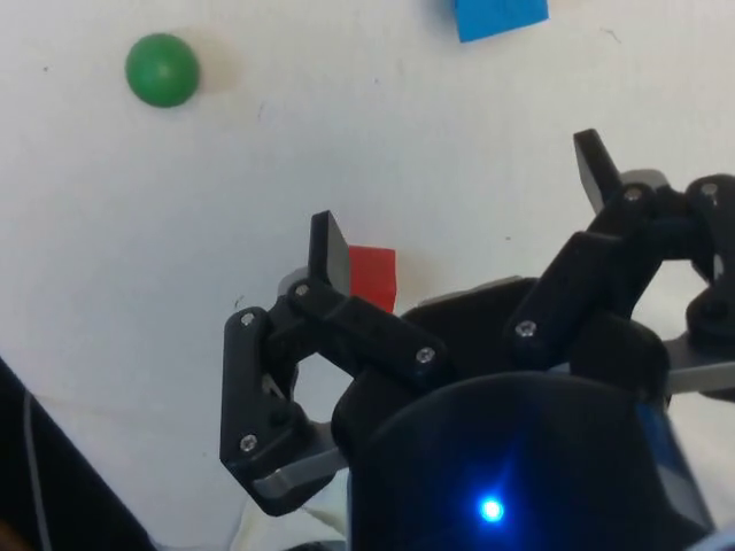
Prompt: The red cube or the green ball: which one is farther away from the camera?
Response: The farther one is the red cube.

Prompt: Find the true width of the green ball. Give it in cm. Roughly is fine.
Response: roughly 4 cm

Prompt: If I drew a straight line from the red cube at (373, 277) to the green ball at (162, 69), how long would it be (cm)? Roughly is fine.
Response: They're about 20 cm apart.

